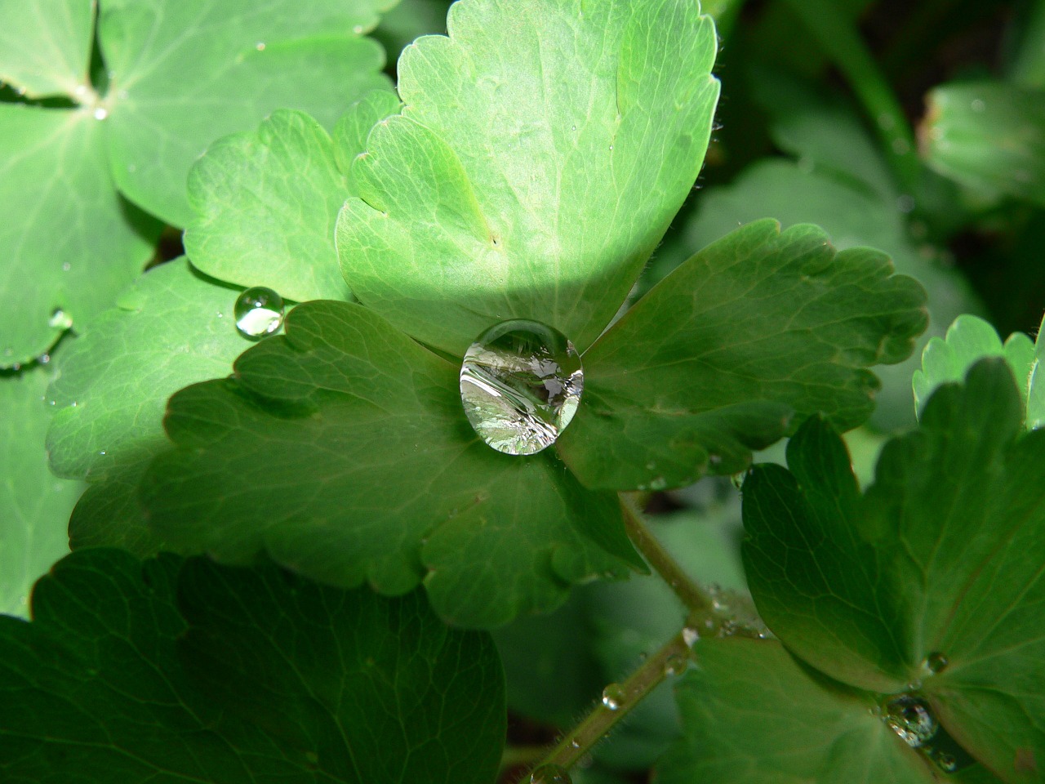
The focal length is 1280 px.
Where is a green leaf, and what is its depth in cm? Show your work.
Pixel: (373, 477)
Endpoints: (168, 410), (641, 564)
Span in pixels = sqrt((641 - 168)^2 + (564 - 410)^2) = 497 px
Physical span ≈ 2.1 cm
Depth = focal length * physical span / span in pixels = 1280 * 2.1 / 497 = 5.4 cm
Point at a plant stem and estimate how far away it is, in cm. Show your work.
Pixel: (622, 701)
Endpoints: (523, 779), (685, 643)
Span in pixels = sqrt((685 - 523)^2 + (779 - 643)^2) = 212 px
Physical span ≈ 1.0 cm
Depth = focal length * physical span / span in pixels = 1280 * 1.0 / 212 = 6.0 cm
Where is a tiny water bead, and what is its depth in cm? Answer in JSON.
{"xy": [521, 385], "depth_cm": 5.8}
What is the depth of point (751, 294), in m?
0.058
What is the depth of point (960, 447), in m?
0.052
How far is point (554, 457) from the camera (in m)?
0.059
